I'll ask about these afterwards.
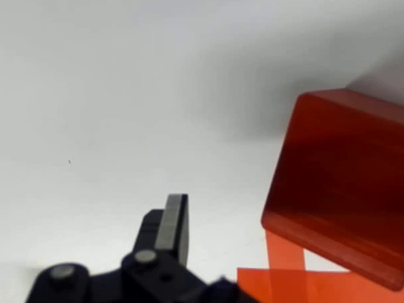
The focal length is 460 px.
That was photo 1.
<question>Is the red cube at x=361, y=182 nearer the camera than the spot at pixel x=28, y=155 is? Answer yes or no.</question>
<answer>yes</answer>
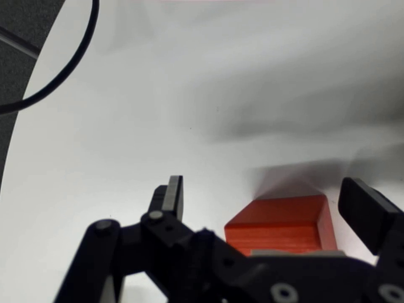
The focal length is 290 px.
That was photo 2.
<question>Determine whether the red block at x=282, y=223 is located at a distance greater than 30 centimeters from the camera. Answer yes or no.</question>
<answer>no</answer>
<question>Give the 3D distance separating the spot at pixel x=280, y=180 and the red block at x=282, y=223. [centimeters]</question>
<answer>About 5 centimeters, straight-line.</answer>
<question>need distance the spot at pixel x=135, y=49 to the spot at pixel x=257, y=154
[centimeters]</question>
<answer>Roughly 13 centimeters.</answer>
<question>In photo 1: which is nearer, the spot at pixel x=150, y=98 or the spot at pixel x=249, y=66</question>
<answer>The spot at pixel x=249, y=66 is the nearer one.</answer>
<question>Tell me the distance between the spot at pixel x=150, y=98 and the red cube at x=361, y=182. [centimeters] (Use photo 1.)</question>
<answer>~13 centimeters</answer>
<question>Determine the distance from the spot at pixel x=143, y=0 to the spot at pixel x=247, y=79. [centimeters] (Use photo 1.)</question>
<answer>They're about 7 centimeters apart.</answer>
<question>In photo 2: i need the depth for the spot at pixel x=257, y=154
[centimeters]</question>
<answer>I'd estimate 20 centimeters.</answer>
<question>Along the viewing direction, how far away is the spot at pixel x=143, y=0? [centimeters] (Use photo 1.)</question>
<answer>About 23 centimeters from the camera.</answer>
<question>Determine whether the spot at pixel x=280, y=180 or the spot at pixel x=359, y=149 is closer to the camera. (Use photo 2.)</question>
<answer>I'd say the spot at pixel x=359, y=149.</answer>
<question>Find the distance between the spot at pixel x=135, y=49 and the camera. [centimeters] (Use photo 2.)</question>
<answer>Estimated at 24 centimeters.</answer>
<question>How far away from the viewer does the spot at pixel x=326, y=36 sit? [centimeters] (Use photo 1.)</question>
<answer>Depth: 19 centimeters.</answer>
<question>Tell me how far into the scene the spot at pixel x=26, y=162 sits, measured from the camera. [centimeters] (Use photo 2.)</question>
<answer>That's 34 centimeters.</answer>
